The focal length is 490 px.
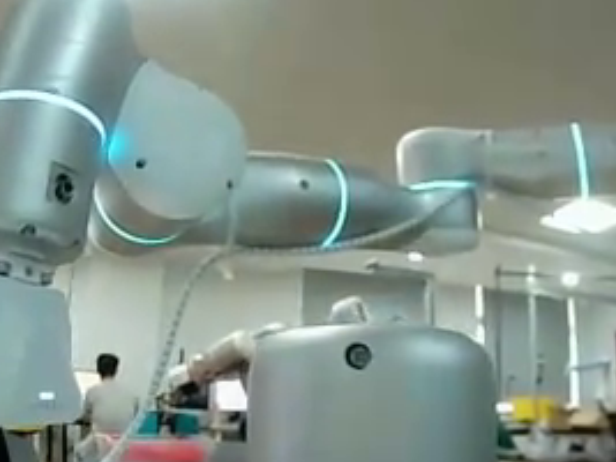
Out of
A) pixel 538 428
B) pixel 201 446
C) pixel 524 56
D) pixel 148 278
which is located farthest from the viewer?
pixel 148 278

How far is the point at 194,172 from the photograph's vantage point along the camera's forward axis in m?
0.343

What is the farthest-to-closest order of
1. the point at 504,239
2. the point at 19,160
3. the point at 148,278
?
the point at 148,278 > the point at 504,239 > the point at 19,160

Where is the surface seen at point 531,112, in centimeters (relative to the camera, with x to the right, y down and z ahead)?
(130.4, -77.8, 269.5)

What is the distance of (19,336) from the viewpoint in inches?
8.83

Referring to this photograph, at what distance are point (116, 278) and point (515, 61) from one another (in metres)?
4.208

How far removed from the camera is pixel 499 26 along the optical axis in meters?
2.120

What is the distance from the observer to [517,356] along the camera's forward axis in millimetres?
5126

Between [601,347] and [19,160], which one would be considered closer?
[19,160]

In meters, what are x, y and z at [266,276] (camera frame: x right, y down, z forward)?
(-0.451, 0.480, 5.296)

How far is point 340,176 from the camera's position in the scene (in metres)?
0.517

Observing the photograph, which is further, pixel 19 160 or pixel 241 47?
pixel 241 47

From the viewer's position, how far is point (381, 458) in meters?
0.074

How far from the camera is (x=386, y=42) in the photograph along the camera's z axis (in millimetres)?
2349

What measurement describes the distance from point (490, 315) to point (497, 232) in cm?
143.0

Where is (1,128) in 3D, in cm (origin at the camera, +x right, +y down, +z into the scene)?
(-16.7, -6.5, 22.6)

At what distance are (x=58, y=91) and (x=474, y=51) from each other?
8.016 ft

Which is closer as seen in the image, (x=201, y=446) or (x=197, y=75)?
(x=201, y=446)

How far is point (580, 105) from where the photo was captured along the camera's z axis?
253.7 cm

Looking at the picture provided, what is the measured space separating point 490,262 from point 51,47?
5163 millimetres

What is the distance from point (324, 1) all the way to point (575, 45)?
4.085 ft

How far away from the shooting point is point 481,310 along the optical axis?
532.3 centimetres

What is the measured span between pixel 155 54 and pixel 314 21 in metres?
0.854
